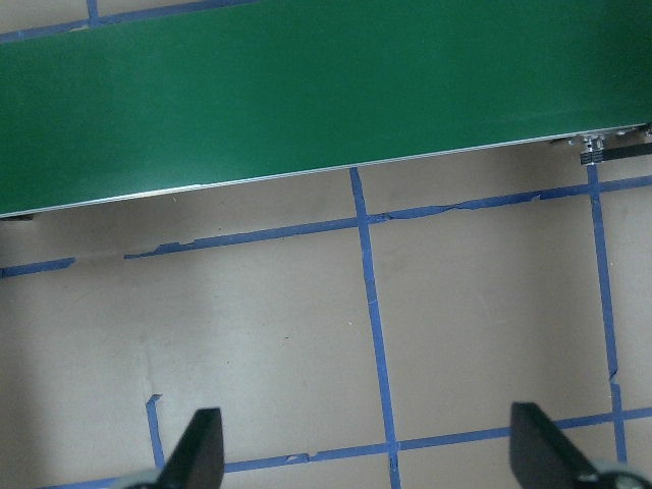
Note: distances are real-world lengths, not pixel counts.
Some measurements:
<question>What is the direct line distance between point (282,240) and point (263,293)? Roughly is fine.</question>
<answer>0.06 metres</answer>
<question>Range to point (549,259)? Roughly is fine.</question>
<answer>0.49 metres</answer>
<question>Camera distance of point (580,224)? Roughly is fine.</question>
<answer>0.49 metres</answer>
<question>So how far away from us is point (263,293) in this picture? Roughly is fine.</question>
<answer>0.49 metres</answer>
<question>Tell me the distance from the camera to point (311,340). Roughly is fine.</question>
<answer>0.49 metres</answer>
